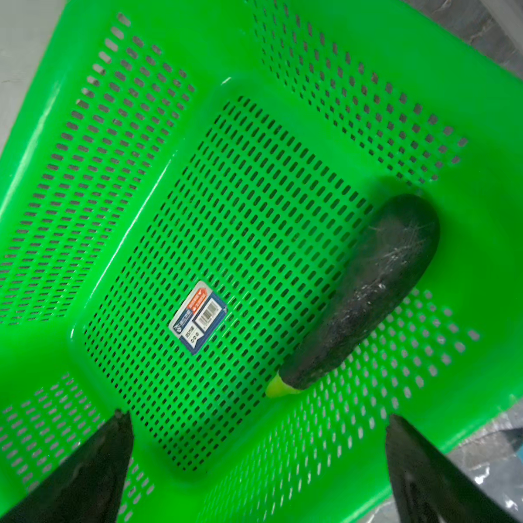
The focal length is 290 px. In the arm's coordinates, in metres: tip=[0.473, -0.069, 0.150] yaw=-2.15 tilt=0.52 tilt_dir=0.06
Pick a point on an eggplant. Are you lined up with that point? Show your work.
Eggplant: pixel (388, 262)
Going straight down, the gripper lands at: (314, 337)
Error right in the picture ≈ 0.043 m
Error up in the picture ≈ 0.047 m
Picture right, in the arm's axes = (cos(yaw), sin(yaw)) = (cos(-2.15), sin(-2.15)) = (-0.547, -0.837)
Picture up, in the arm's axes = (-sin(yaw), cos(yaw)) = (0.837, -0.547)
Move = error right × picture right + error up × picture up = 0.043 × (-0.547, -0.837) + 0.047 × (0.837, -0.547) = (0.016, -0.062) m
Target = tip + move = (0.473, -0.069) + (0.016, -0.062) = (0.489, -0.131) m
Distance to move = √(0.016² + (-0.062)²) = 0.064 m
Lined up (within 0.02 m)? 0.064 ≥ 0.02, so no
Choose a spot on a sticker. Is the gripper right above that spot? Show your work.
Sticker: pixel (203, 311)
Going straight down, the gripper lands at: (314, 337)
Error right in the picture ≈ -0.097 m
Error up in the picture ≈ 0.004 m
Picture right, in the arm's axes = (cos(yaw), sin(yaw)) = (cos(-2.15), sin(-2.15)) = (-0.547, -0.837)
Picture up, in the arm's axes = (-sin(yaw), cos(yaw)) = (0.837, -0.547)
Move = error right × picture right + error up × picture up = -0.097 × (-0.547, -0.837) + 0.004 × (0.837, -0.547) = (0.056, 0.079) m
Target = tip + move = (0.473, -0.069) + (0.056, 0.079) = (0.529, 0.010) m
Distance to move = √(0.056² + 0.079²) = 0.097 m
Lined up (within 0.02 m)? 0.097 ≥ 0.02, so no
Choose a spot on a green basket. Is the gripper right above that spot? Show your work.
Green basket: pixel (220, 129)
Going straight down, the gripper lands at: (314, 337)
Error right in the picture ≈ -0.078 m
Error up in the picture ≈ 0.140 m
Picture right, in the arm's axes = (cos(yaw), sin(yaw)) = (cos(-2.15), sin(-2.15)) = (-0.547, -0.837)
Picture up, in the arm's axes = (-sin(yaw), cos(yaw)) = (0.837, -0.547)
Move = error right × picture right + error up × picture up = -0.078 × (-0.547, -0.837) + 0.140 × (0.837, -0.547) = (0.160, -0.011) m
Target = tip + move = (0.473, -0.069) + (0.160, -0.011) = (0.633, -0.080) m
Distance to move = √(0.160² + (-0.011)²) = 0.160 m
Lined up (within 0.02 m)? 0.160 ≥ 0.02, so no
